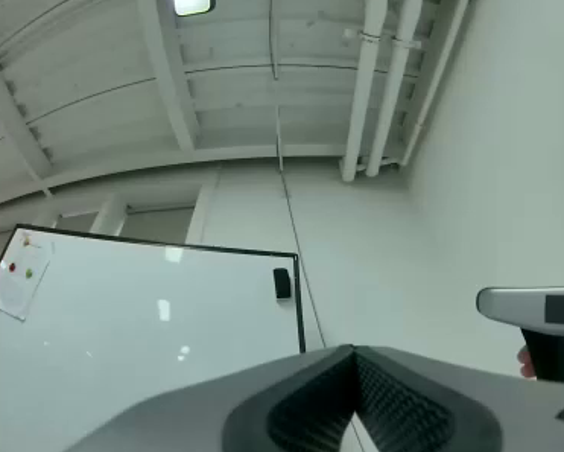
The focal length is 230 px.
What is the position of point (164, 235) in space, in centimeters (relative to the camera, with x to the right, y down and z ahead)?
(-91.4, 6.3, 181.2)

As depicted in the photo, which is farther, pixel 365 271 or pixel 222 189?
pixel 222 189

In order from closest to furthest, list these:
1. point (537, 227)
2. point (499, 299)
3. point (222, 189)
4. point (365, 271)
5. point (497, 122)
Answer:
point (499, 299) < point (537, 227) < point (497, 122) < point (365, 271) < point (222, 189)

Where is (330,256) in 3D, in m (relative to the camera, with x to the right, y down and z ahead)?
(0.274, 0.176, 1.298)

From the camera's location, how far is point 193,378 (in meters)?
0.620

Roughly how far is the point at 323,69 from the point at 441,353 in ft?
6.191

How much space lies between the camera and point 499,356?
668 mm

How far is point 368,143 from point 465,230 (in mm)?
1056

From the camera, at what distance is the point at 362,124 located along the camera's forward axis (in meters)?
1.291

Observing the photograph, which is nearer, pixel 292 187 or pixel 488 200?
pixel 488 200

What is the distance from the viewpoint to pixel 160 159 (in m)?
1.788

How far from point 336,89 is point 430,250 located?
1.318 meters

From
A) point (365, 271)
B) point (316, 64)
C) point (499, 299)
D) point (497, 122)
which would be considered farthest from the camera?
point (316, 64)

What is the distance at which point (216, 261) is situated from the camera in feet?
2.821

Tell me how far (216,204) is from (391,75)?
4.466 feet

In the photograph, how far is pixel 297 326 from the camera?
749 mm

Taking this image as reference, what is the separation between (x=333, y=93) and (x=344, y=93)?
0.079 m

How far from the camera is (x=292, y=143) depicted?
5.485 ft

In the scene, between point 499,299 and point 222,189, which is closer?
point 499,299

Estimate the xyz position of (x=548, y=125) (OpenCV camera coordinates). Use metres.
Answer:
(0.934, -0.412, 0.444)

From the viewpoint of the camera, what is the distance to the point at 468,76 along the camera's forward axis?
0.846 m

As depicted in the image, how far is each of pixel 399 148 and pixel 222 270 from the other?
157.5 cm

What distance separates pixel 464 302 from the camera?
947 millimetres
